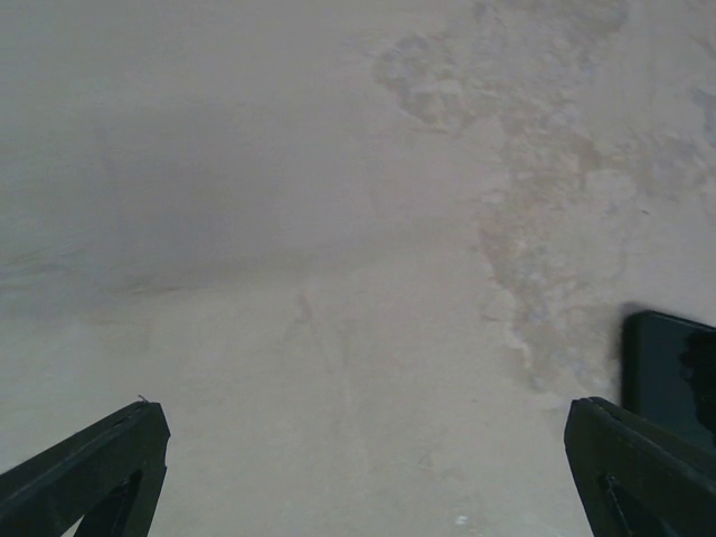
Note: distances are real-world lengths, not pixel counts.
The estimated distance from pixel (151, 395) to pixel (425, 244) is 176 mm.
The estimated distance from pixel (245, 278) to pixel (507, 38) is 272 mm.
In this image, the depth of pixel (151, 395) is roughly 221 mm.
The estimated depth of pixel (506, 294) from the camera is 276 mm.
